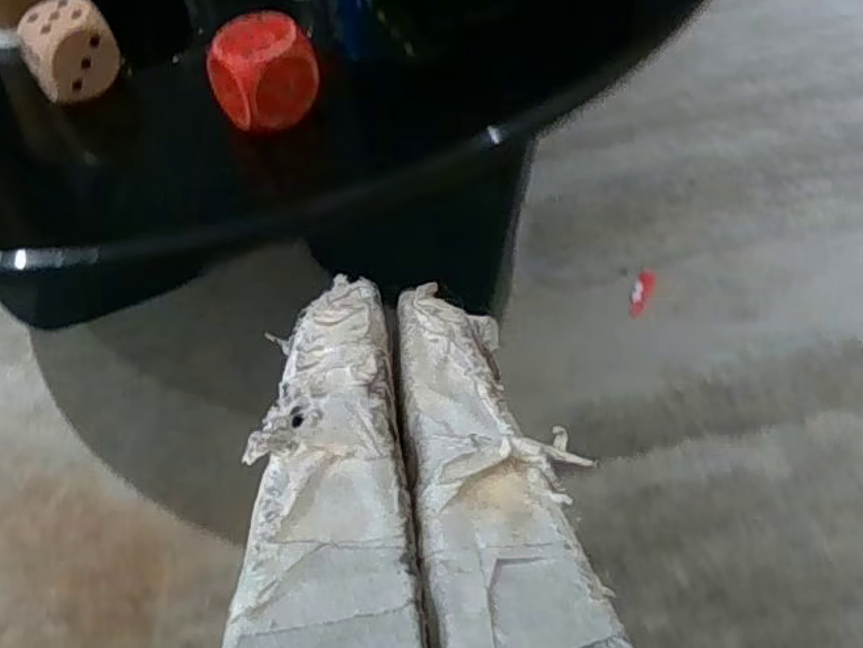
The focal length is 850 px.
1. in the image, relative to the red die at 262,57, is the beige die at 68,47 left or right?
left
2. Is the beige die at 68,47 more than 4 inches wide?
No
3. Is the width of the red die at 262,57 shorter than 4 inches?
Yes
